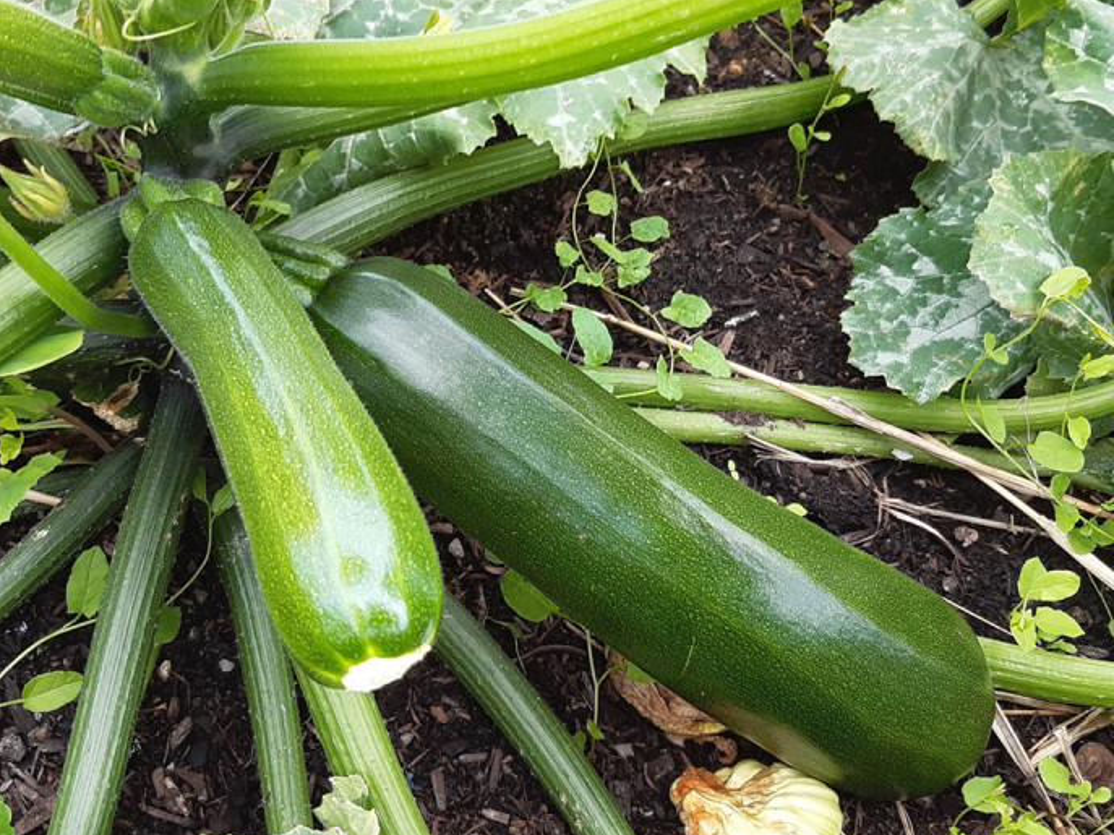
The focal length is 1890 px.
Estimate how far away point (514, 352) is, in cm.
63.8
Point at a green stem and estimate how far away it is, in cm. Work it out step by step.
Position in the image: (539, 161)
Edges: (281, 234), (831, 88)
Apparent span = √((831 − 281)² + (234 − 88)²) = 569 px
Physical span ≈ 22.2 cm
Depth = focal length × physical span / apparent span = 1890 × 22.2 / 569 = 73.7 cm
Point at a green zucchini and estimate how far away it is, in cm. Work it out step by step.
Position in the image: (662, 542)
Edges: (317, 299), (968, 766)
Apparent span = √((968 − 317)² + (766 − 299)²) = 801 px
Physical span ≈ 26.4 cm
Depth = focal length × physical span / apparent span = 1890 × 26.4 / 801 = 62.3 cm
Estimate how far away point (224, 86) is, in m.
0.613
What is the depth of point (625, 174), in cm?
80.1
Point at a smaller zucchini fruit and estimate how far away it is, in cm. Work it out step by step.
Position in the image: (295, 453)
Edges: (174, 200), (398, 672)
Apparent span = √((398 − 174)² + (672 − 200)²) = 522 px
Physical span ≈ 14.8 cm
Depth = focal length × physical span / apparent span = 1890 × 14.8 / 522 = 53.6 cm
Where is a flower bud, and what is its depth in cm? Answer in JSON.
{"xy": [762, 826], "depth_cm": 64.9}
